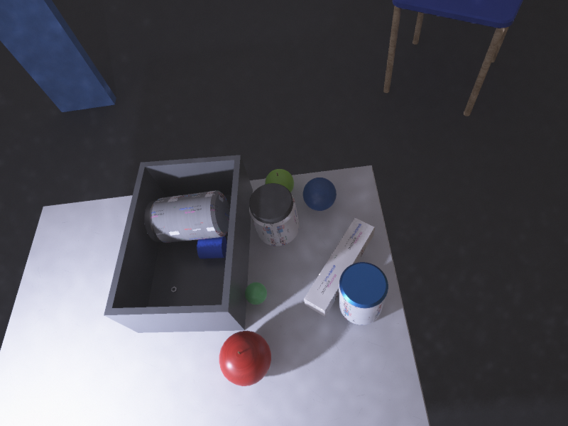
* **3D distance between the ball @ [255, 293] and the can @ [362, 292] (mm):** 194
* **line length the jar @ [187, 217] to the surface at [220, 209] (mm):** 61
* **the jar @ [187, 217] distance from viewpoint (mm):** 690
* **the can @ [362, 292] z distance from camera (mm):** 581
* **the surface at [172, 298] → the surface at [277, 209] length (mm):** 267
